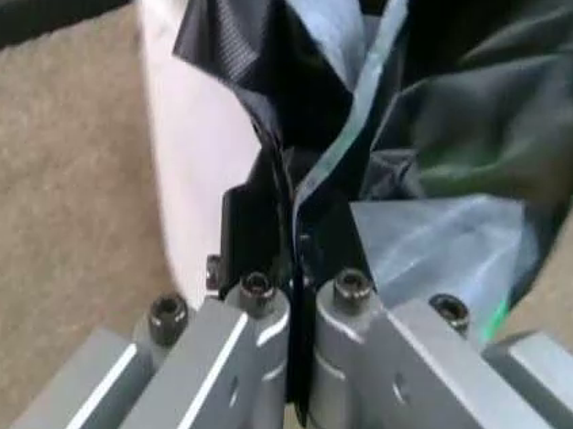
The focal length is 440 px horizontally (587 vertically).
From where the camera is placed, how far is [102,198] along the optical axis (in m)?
0.42

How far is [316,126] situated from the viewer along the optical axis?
0.12 m

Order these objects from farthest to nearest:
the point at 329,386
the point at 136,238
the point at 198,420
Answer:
the point at 136,238
the point at 329,386
the point at 198,420

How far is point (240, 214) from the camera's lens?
109mm

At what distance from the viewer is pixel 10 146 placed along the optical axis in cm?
41.4

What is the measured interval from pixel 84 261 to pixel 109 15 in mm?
252

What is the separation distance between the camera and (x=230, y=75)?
0.11 metres

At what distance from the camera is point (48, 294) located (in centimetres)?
37.1

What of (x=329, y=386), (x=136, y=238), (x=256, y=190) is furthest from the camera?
(x=136, y=238)

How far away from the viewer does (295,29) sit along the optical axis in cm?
10.4

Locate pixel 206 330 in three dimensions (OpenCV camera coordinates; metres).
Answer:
(-0.014, 0.015, 0.077)

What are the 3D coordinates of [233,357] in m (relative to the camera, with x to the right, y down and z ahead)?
(-0.009, 0.018, 0.075)

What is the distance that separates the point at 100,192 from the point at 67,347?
119 millimetres

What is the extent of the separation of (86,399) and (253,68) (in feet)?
0.22

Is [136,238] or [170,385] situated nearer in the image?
[170,385]

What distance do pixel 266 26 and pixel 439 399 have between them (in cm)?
6.9

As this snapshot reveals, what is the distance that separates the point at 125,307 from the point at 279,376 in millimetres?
324

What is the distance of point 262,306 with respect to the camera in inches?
3.48

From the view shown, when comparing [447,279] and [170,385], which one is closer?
[170,385]

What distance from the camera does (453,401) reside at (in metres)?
0.07

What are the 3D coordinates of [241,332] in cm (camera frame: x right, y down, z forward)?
(-0.8, 1.5, 7.7)
